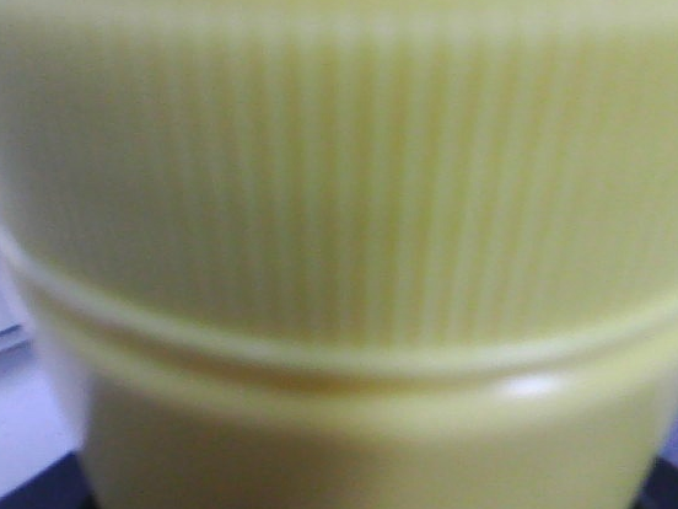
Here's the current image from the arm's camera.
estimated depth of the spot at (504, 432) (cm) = 8
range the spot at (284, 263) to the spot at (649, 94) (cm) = 4
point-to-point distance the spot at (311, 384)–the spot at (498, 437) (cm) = 3
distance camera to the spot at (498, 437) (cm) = 8
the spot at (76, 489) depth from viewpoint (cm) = 7
